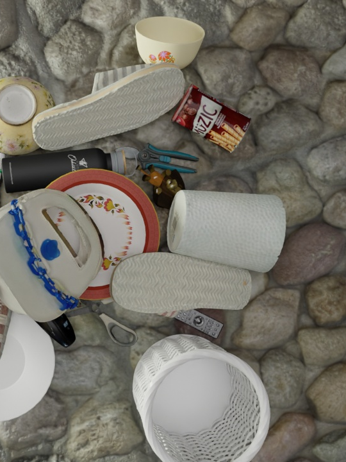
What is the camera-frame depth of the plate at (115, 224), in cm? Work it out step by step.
Opposite edges: (72, 172), (110, 298)
Actual size parallel to the image plane ~ 22.8 cm
Size in pixels = sqrt((110 - 72)**2 + (298 - 172)**2) = 132 px
Focal length ~ 590 px
Depth = focal length * actual size / size in pixels = 590 * 22.8 / 132 = 101.9 cm
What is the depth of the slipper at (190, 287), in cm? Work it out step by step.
Opposite edges: (110, 283), (251, 282)
Actual size parallel to the image plane ~ 24.4 cm
Size in pixels = sqrt((251 - 110)**2 + (283 - 282)**2) = 141 px
Depth = focal length * actual size / size in pixels = 590 * 24.4 / 141 = 102.1 cm
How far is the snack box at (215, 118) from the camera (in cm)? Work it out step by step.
Opposite edges: (180, 101), (243, 137)
Actual size parallel to the image plane ~ 12.6 cm
Size in pixels = sqrt((243 - 180)**2 + (137 - 101)**2) = 73 px
Depth = focal length * actual size / size in pixels = 590 * 12.6 / 73 = 101.8 cm
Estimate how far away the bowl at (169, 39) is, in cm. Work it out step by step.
Opposite edges: (135, 36), (204, 36)
Actual size parallel to the image plane ~ 12.1 cm
Size in pixels = 204 - 135 = 69 px
Depth = focal length * actual size / size in pixels = 590 * 12.1 / 69 = 103.5 cm
